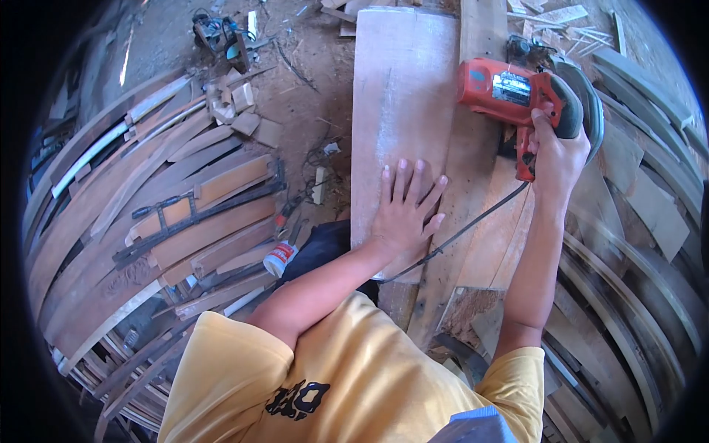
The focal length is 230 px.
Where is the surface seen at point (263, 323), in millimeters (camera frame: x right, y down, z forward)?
(-132, 114, 242)

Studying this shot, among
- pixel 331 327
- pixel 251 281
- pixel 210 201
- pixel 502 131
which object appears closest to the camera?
pixel 331 327

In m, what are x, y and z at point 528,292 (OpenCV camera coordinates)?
(0.245, 0.097, 0.285)

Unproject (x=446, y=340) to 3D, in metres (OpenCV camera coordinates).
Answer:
(0.542, 0.790, 1.441)

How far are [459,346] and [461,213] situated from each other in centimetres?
131.8

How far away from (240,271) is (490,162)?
5.187ft

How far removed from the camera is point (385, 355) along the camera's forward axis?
26.8cm

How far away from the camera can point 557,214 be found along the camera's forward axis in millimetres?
214

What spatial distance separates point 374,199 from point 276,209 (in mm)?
1014

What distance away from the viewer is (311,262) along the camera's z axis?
0.58 metres

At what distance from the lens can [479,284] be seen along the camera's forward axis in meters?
0.53

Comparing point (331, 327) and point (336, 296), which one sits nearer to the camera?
point (331, 327)

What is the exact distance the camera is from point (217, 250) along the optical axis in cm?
105.0

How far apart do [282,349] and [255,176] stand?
1.12m

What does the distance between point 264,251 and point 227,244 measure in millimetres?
442

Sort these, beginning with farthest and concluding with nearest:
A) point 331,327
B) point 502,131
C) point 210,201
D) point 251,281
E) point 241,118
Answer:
1. point 251,281
2. point 241,118
3. point 210,201
4. point 502,131
5. point 331,327

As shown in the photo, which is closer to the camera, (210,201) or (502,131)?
(502,131)

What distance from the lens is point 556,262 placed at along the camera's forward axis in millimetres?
250

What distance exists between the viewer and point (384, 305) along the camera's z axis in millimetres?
658

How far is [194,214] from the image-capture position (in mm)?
852

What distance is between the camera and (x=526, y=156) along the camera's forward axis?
0.27 metres

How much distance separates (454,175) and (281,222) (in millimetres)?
1179
